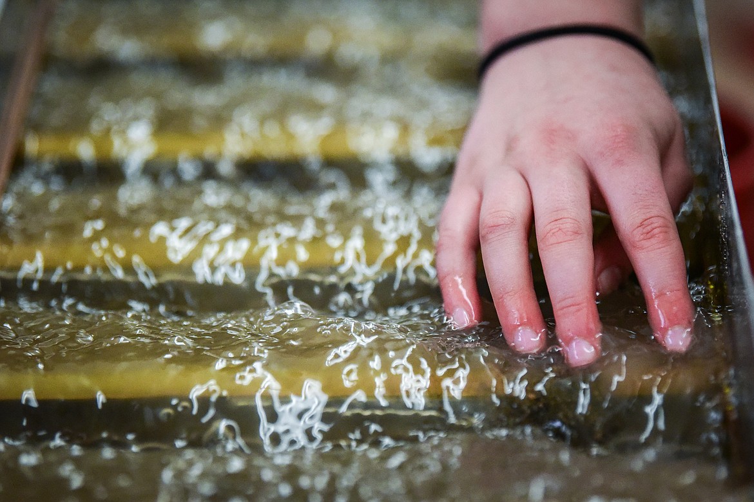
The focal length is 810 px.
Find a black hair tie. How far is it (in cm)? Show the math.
Position in the image: (557, 33)
Edges: (488, 53), (640, 39)
Span in the image = √((640 - 488)² + (53 - 39)²) = 153 px
Physical span ≈ 4.9 cm
Depth = focal length · physical span / span in the image = 810 · 4.9 / 153 = 25.9 cm
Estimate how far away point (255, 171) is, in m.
0.28
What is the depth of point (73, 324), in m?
0.22
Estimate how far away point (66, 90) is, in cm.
30.8
